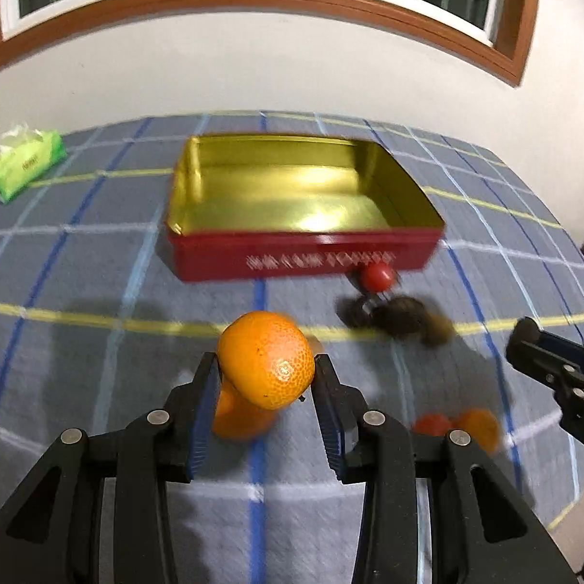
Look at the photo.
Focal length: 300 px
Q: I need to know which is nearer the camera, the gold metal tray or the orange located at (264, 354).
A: the orange
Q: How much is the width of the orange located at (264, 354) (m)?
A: roughly 0.039 meters
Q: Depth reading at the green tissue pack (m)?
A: roughly 0.304 meters
